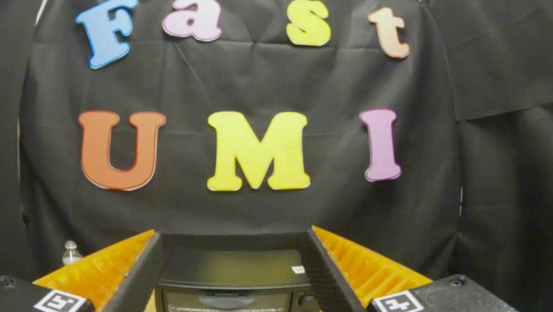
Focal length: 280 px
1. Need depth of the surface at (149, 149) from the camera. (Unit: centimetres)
approximately 86.1 centimetres
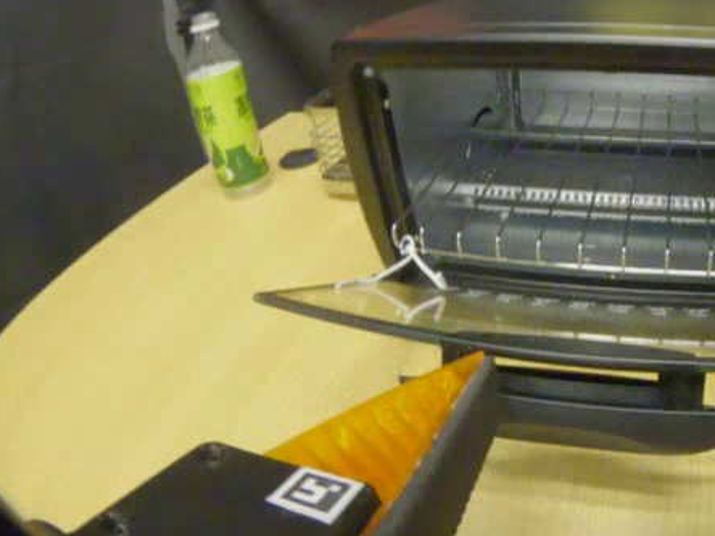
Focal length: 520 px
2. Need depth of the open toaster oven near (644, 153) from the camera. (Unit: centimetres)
approximately 36.5 centimetres
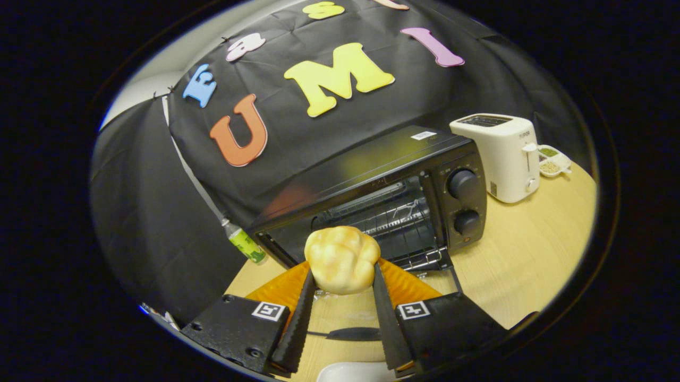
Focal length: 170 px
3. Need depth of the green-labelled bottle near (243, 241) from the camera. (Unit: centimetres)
approximately 43.2 centimetres
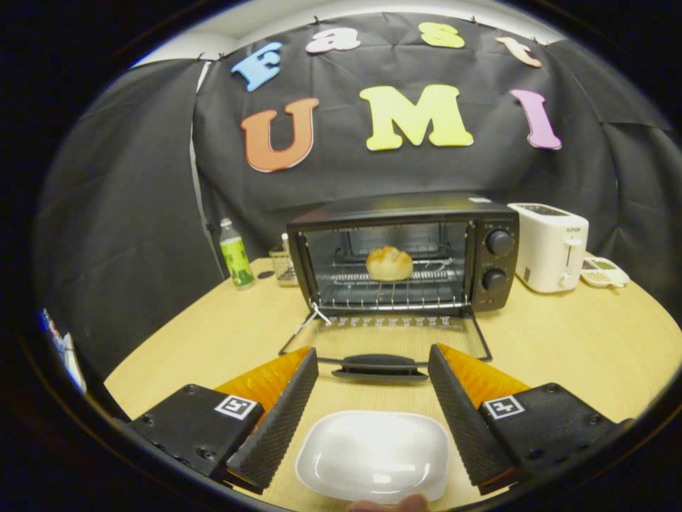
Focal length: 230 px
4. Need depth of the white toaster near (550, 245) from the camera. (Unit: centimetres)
approximately 26.9 centimetres
